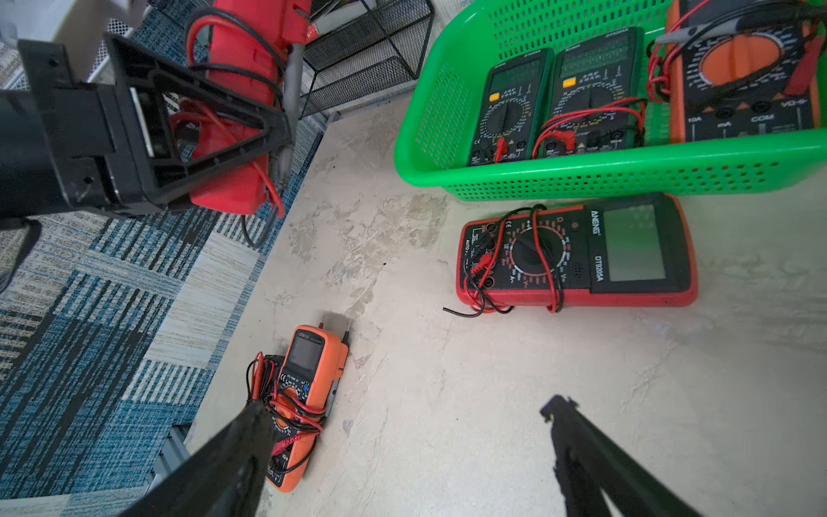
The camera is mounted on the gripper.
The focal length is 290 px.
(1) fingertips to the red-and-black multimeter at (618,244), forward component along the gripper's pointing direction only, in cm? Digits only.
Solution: 15.7
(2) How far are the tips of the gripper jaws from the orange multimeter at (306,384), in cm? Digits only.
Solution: 31.4
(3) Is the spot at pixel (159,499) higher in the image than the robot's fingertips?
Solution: no
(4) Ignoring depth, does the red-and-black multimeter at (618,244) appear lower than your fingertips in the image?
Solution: no
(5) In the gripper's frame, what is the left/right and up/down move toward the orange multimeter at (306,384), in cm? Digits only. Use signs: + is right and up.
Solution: -13.0, -20.9
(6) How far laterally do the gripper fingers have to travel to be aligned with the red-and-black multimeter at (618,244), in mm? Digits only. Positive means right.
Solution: 171
